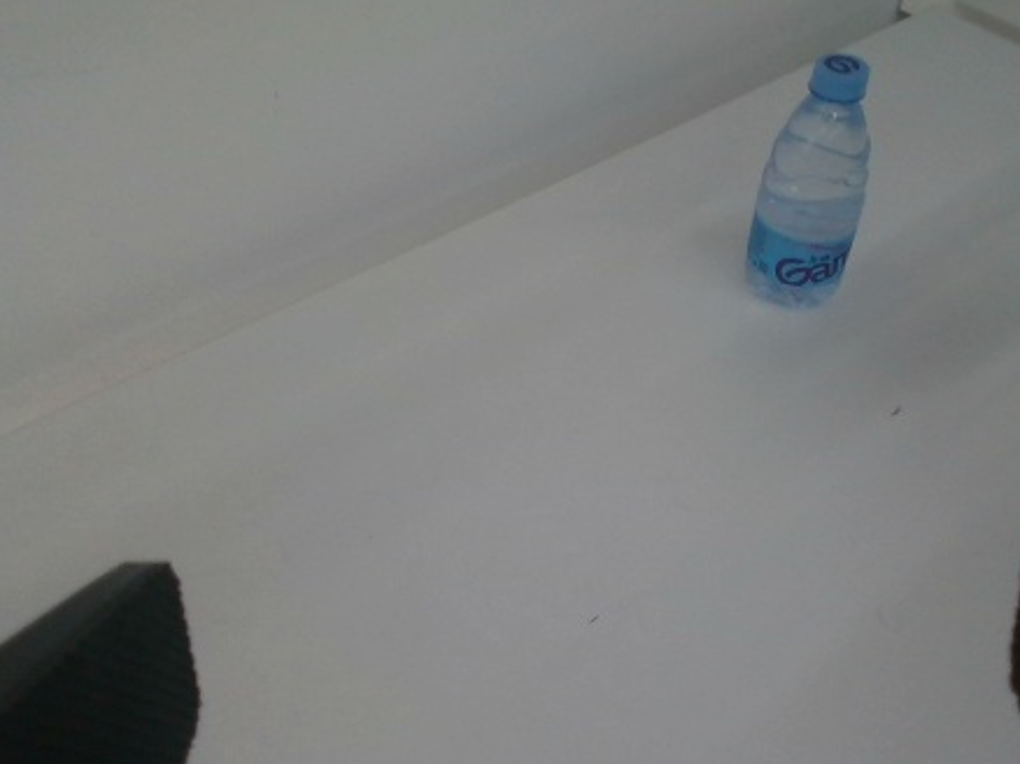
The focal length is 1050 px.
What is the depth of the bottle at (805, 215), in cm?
63.1
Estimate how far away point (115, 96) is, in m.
0.579
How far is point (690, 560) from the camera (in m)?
0.545
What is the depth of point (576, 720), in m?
0.488
